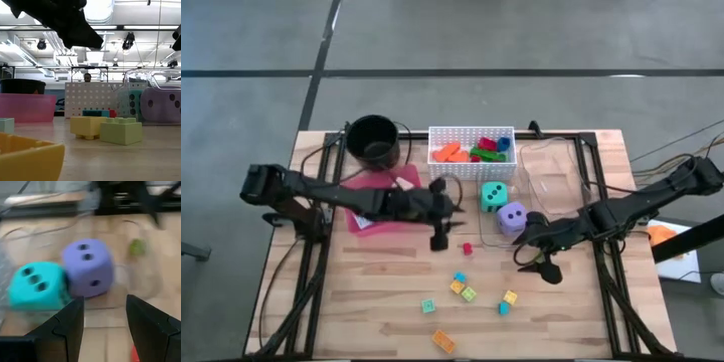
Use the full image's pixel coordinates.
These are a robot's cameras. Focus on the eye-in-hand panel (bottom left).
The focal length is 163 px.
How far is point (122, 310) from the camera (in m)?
0.297
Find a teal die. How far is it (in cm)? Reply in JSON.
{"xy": [37, 286], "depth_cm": 24.4}
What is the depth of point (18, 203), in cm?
58.5
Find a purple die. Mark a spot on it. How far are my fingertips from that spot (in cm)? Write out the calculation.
Where the fingertips would meet: pixel (106, 301), depth ≈ 11.0 cm
Purple die: pixel (89, 267), depth ≈ 26.2 cm
Ahead = object depth − fingertip depth = 26.2 − 11.0 = 15.2 cm
Right of the fingertips ≈ -1.3 cm
Down from the fingertips ≈ -2.8 cm
Straight-line distance = √(ahead² + right² + down²) = √(15.2² + (-1.3)² + (-2.8)²) = 15.5 cm
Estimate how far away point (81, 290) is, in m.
0.291
